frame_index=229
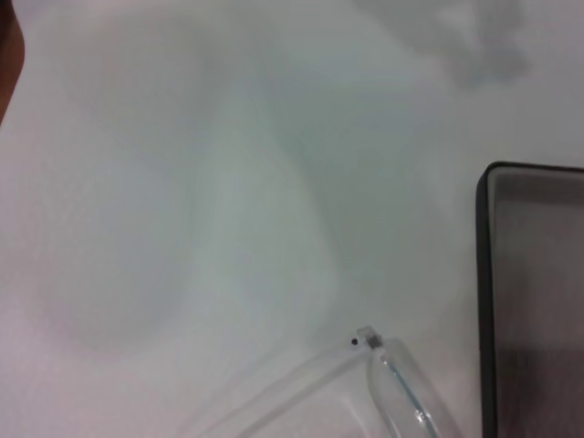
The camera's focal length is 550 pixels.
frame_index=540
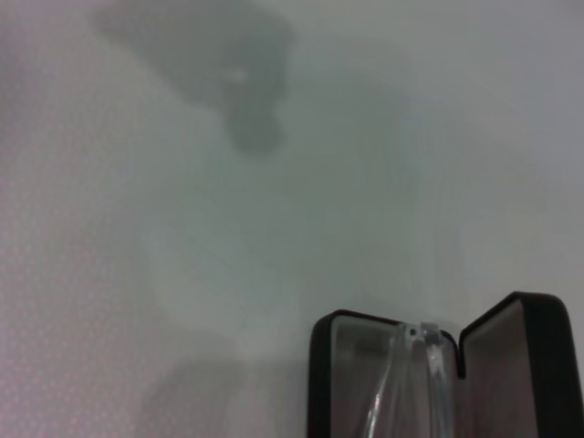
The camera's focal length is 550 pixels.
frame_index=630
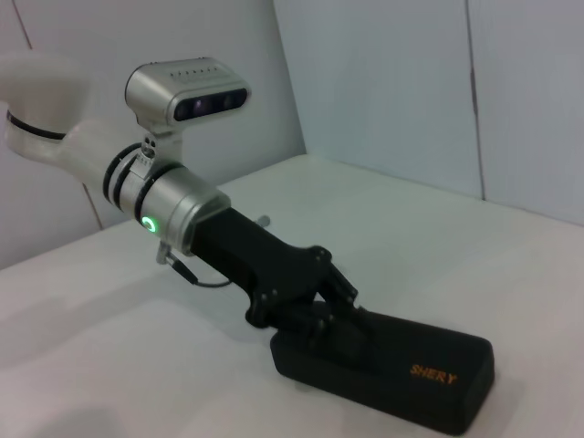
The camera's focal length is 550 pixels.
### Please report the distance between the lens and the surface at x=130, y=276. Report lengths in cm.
77.8 cm

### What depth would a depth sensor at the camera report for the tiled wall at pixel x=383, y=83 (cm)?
87.2 cm

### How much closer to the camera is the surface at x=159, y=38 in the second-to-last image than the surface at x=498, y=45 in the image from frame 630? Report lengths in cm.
45.5 cm

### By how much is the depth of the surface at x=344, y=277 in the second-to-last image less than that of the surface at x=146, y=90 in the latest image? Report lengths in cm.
21.4 cm

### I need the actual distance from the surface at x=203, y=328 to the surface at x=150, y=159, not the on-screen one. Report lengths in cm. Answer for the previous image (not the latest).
6.5 cm

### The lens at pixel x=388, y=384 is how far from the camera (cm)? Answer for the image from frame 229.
21.4 cm

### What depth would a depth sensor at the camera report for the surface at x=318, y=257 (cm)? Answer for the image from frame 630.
48.0 cm

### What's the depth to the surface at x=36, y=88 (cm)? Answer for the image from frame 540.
19.4 cm

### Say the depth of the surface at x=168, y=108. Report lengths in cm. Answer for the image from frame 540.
21.8 cm

